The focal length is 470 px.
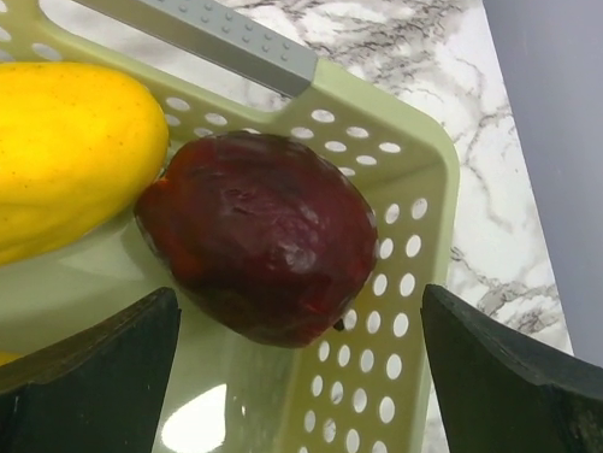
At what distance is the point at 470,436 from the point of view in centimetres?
9.8

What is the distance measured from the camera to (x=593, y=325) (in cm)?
32.2

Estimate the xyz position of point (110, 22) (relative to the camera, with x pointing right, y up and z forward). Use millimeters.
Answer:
(-82, 87, 205)

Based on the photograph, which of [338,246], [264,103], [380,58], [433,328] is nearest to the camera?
[433,328]

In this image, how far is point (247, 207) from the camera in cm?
14.2

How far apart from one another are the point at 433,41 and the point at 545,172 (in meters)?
0.123

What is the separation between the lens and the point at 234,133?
6.37 inches

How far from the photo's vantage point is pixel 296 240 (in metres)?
0.143

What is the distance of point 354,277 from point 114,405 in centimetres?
8.1

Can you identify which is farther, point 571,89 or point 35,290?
point 571,89

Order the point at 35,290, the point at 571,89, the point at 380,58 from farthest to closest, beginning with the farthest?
1. the point at 571,89
2. the point at 380,58
3. the point at 35,290

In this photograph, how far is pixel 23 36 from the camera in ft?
0.474

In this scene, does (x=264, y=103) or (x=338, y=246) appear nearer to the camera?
(x=338, y=246)

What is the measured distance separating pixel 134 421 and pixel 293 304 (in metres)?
0.056

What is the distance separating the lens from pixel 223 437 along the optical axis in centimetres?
20.4

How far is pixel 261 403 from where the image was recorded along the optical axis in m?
0.213

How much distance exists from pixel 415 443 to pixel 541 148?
25.6 centimetres

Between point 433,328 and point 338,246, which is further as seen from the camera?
point 338,246

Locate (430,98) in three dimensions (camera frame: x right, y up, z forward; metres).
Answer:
(0.078, 0.077, 0.284)

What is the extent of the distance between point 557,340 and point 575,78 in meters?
0.172

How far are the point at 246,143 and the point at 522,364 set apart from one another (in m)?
0.106

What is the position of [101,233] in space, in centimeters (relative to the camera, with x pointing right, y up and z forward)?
(-7.9, -0.3, 19.0)

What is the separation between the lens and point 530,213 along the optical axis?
31.3 cm
